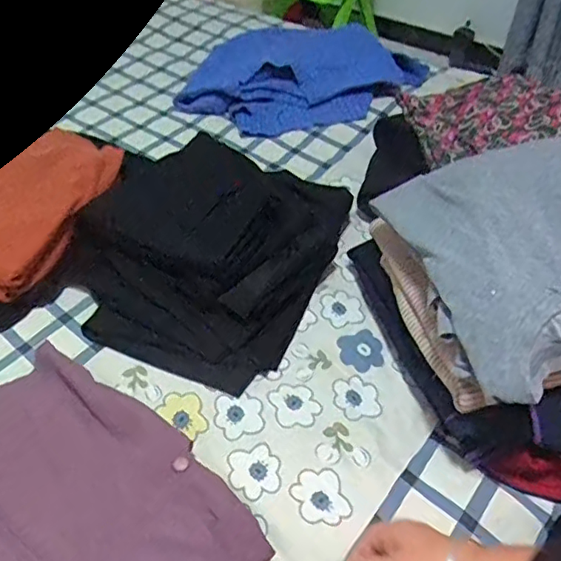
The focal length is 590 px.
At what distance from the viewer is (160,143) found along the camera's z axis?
980 millimetres

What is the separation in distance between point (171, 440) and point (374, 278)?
307mm

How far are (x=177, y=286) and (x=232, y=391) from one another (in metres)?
0.147

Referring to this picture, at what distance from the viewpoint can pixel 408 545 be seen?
458 mm

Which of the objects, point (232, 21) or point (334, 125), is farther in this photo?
point (232, 21)

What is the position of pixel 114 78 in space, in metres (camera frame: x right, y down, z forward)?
(-0.332, -0.403, 1.171)

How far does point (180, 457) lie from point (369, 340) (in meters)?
0.272

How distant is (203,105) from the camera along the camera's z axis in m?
1.052

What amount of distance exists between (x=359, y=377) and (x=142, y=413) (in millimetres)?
244

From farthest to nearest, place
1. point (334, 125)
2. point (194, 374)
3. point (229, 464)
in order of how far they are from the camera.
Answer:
1. point (334, 125)
2. point (194, 374)
3. point (229, 464)

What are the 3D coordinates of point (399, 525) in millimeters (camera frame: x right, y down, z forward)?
(98, 203, 484)

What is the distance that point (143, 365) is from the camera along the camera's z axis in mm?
682

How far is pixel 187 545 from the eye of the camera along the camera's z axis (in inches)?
19.34

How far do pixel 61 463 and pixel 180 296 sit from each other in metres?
0.236

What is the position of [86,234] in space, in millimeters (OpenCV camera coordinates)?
(-254, -60, 766)

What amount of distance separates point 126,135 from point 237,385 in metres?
0.550

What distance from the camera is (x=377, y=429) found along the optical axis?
62.5 cm

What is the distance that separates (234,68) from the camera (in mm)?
1033

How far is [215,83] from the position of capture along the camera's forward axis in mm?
1041

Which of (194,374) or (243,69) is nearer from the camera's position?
(194,374)

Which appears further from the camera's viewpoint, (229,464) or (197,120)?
(197,120)

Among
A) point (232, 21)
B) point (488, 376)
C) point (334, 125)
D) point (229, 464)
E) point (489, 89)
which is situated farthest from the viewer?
point (232, 21)

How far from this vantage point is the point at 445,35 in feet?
6.590
